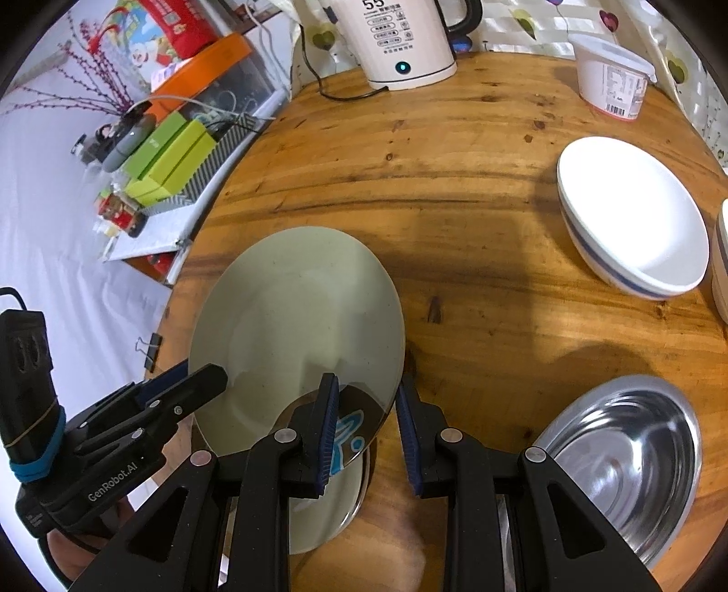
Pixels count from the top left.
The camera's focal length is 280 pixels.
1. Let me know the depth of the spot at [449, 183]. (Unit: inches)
8.2 inches.
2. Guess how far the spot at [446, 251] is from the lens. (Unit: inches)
7.4 inches.
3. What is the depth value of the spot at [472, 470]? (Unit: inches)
2.4 inches.
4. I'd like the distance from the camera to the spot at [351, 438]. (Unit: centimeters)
11.3 centimeters.
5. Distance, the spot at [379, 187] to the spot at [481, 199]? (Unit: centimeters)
9.2 centimeters.
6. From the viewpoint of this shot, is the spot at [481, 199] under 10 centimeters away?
No.
